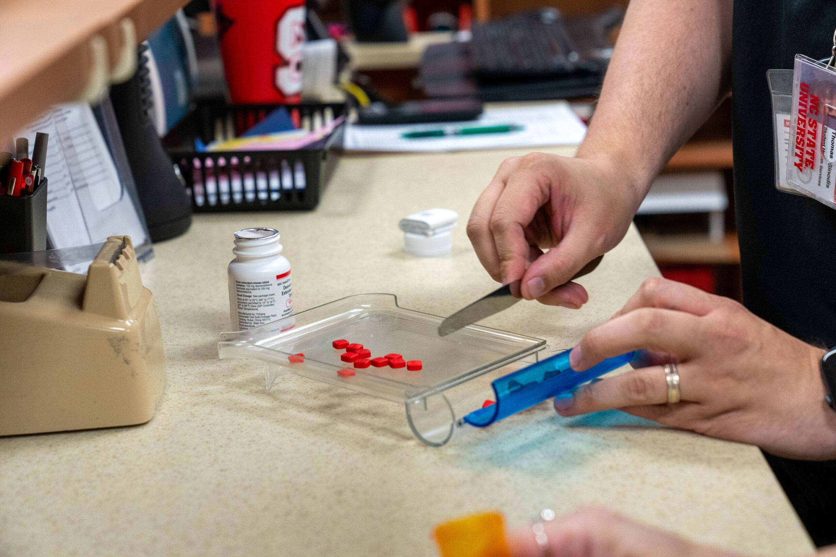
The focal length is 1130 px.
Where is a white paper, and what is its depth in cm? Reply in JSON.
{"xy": [523, 116], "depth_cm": 147.2}
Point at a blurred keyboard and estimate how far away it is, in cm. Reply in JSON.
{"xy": [527, 48], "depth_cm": 169.5}
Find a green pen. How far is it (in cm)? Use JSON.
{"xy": [461, 131], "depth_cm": 136.7}
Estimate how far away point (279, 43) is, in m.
1.297
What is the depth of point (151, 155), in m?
1.033
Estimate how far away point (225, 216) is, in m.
1.121
